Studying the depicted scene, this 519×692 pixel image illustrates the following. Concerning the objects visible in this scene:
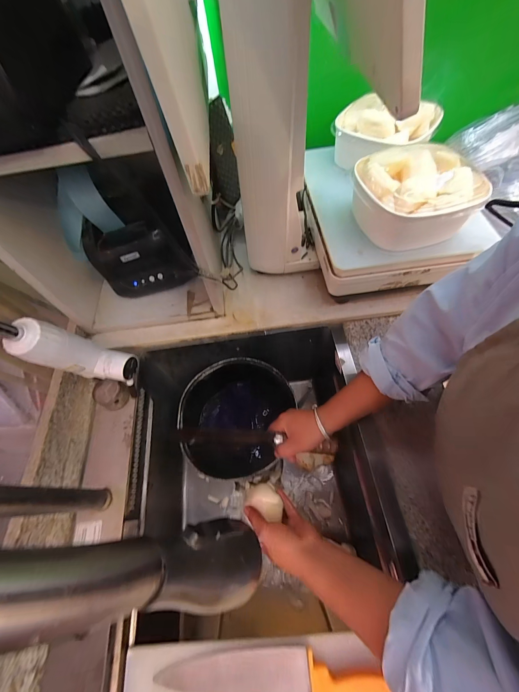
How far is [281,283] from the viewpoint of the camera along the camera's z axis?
54.7 cm

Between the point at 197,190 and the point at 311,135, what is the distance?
17.50 inches

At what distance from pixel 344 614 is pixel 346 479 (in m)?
0.388

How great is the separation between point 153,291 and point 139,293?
0.086ft

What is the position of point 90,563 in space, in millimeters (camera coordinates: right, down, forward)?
(-64, 83, 105)

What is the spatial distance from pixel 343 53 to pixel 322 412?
54.2cm

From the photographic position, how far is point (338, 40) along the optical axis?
1.284 ft

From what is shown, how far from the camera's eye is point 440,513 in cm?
35.7

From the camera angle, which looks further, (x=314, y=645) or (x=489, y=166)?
(x=489, y=166)

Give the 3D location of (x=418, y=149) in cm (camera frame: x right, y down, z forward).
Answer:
(23.4, -28.9, 40.4)

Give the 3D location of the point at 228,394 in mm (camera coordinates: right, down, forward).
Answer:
(-73, 112, 641)

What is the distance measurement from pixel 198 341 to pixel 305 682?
1.504 feet

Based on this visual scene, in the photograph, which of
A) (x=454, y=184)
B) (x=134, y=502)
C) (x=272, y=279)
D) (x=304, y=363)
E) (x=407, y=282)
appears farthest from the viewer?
(x=304, y=363)

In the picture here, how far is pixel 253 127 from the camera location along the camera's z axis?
0.335 meters

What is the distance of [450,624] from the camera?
0.739 feet

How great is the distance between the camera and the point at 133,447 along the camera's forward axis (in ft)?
1.425

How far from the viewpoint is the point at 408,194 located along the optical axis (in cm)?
36.6

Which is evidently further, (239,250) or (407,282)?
(239,250)

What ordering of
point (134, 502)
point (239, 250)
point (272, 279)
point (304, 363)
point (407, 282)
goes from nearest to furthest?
point (134, 502) < point (407, 282) < point (272, 279) < point (239, 250) < point (304, 363)

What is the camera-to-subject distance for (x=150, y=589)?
12.4 centimetres

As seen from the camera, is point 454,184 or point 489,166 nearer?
point 454,184

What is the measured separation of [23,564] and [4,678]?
1.348 ft

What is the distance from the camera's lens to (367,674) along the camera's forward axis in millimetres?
292
